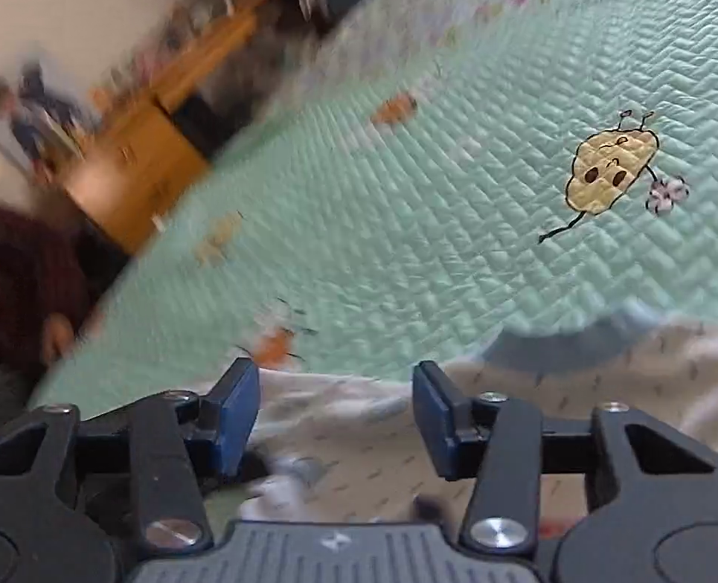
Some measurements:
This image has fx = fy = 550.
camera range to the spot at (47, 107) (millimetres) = 1794
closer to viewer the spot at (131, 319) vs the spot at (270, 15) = spot at (131, 319)
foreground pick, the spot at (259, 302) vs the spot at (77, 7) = spot at (259, 302)
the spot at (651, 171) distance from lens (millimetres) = 344
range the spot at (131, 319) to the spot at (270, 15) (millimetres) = 1863
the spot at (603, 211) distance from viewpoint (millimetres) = 355
